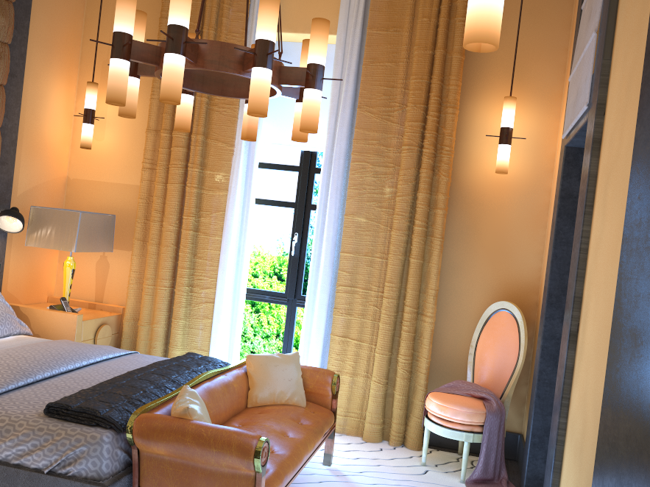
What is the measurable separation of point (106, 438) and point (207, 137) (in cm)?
284

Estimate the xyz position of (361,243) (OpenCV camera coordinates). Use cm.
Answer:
(27, 0, 483)

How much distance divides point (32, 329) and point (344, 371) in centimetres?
231

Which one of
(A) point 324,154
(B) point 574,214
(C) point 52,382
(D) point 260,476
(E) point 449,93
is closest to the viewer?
(D) point 260,476

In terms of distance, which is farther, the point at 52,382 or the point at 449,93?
the point at 449,93

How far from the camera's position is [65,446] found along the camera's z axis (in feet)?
9.09

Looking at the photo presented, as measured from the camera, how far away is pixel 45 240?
15.7 ft

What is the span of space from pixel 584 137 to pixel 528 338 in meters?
1.70

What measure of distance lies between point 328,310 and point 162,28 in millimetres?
2557

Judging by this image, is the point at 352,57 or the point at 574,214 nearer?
the point at 574,214

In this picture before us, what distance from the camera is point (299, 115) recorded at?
3.43m

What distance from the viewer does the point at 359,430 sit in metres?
4.81

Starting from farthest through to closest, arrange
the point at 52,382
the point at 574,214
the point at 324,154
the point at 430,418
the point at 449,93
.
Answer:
the point at 324,154
the point at 449,93
the point at 430,418
the point at 574,214
the point at 52,382

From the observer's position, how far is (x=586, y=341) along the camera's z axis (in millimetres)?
2621

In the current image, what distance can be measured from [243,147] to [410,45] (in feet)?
4.81

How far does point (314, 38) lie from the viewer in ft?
10.1

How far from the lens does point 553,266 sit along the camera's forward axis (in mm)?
3877

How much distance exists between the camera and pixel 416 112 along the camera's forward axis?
466 cm

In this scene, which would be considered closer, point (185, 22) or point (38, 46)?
point (185, 22)

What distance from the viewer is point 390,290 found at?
4683 mm

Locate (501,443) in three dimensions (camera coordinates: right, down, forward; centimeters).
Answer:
(114, 129, 418)

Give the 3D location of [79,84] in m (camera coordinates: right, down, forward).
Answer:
(-2.06, -1.33, 5.54)

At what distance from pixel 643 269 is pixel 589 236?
199 centimetres
